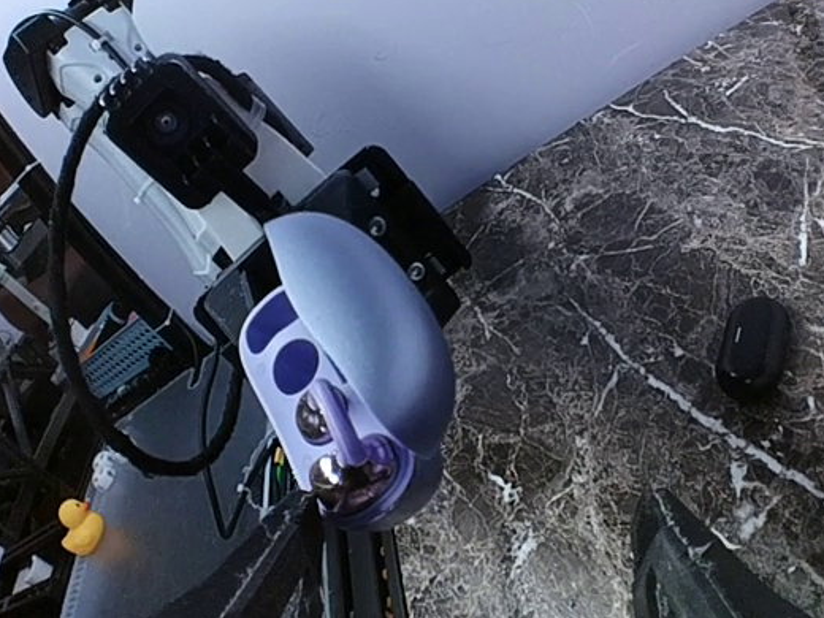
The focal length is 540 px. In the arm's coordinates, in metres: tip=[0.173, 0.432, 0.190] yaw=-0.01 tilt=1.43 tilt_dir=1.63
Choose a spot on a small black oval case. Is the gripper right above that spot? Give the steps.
Small black oval case: pixel (756, 335)
Going straight down, the gripper lands at: (478, 521)
Error right in the picture ≈ 0.088 m
Error up in the picture ≈ 0.147 m
Picture right, in the arm's axes = (cos(yaw), sin(yaw)) = (cos(-0.01), sin(-0.01)) = (1.000, -0.010)
Picture up, in the arm's axes = (-sin(yaw), cos(yaw)) = (0.010, 1.000)
Move = error right × picture right + error up × picture up = 0.088 × (1.000, -0.010) + 0.147 × (0.010, 1.000) = (0.089, 0.146) m
Target = tip + move = (0.173, 0.432) + (0.089, 0.146) = (0.262, 0.578) m
Distance to move = √(0.089² + 0.146²) = 0.171 m
Lined up (within 0.02 m)? 0.171 ≥ 0.02, so no
